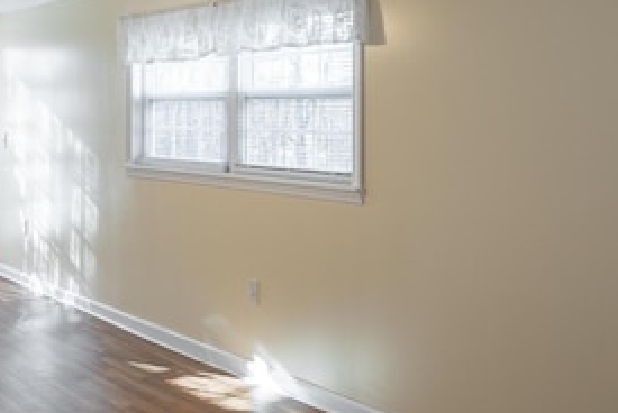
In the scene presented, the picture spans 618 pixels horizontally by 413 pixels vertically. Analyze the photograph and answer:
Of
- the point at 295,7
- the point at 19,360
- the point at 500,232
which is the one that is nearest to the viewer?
the point at 500,232

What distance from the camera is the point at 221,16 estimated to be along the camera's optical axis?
3.85 metres

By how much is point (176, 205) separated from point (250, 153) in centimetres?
70

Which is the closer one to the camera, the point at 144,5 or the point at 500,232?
the point at 500,232

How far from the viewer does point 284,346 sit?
12.5ft

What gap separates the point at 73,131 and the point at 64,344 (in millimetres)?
1580

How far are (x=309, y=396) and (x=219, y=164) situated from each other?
1.34m

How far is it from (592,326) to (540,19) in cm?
112

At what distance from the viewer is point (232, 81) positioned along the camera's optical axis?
3987 millimetres

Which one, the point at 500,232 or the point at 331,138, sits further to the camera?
the point at 331,138

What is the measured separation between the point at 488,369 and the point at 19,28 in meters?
4.72

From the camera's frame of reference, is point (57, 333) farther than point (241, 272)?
Yes

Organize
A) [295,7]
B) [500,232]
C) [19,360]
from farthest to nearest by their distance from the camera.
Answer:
[19,360] > [295,7] > [500,232]

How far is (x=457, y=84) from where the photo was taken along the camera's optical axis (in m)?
2.94

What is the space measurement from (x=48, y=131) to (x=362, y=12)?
3.27 meters

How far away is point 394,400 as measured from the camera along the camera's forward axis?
3337mm

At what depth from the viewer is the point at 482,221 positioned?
115 inches

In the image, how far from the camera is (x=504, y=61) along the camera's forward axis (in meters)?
2.78

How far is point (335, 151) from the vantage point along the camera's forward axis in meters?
3.51

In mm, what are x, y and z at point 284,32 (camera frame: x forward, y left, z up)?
(3517, 125, 871)

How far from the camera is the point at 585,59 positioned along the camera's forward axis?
258cm

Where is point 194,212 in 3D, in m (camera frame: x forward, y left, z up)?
(4.26, 0.68, -0.02)

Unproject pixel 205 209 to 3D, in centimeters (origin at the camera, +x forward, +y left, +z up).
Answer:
(419, 60, -1)
